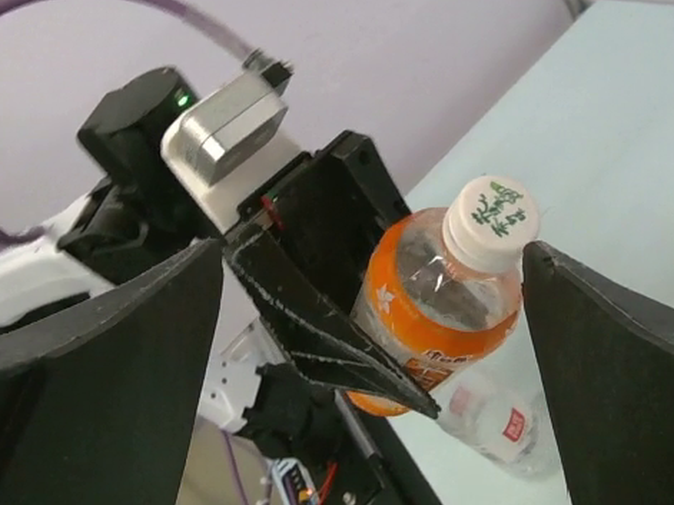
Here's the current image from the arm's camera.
Q: Suppose another picture is butted against this photo's left edge. Is the bottle at [441, 298] nearer that shared border than the opposite edge?
A: No
Q: If the photo were a map with north at the top, would the white cap at [491, 221] be north of the bottle at [441, 298]?
A: Yes
Q: If I poke the bottle at [441, 298] on its right side, will it slide toward the centre of the photo?
A: Yes
Q: If the goal is to get the white cap at [491, 221] farther from the photo's vertical midline, should I tap its left or right side?
A: Left
